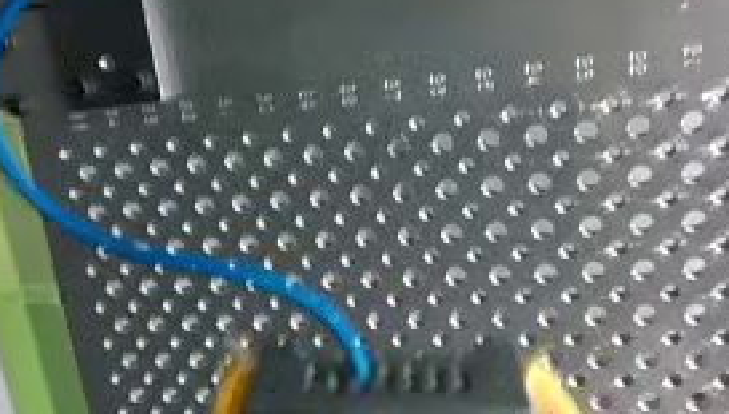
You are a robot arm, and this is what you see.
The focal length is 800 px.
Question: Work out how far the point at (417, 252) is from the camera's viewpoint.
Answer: 363 mm

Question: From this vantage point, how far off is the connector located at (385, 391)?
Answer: 111 mm

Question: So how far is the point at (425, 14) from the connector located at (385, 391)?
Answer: 250 mm

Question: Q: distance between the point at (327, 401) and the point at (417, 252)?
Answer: 255 mm

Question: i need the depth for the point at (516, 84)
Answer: 332 mm

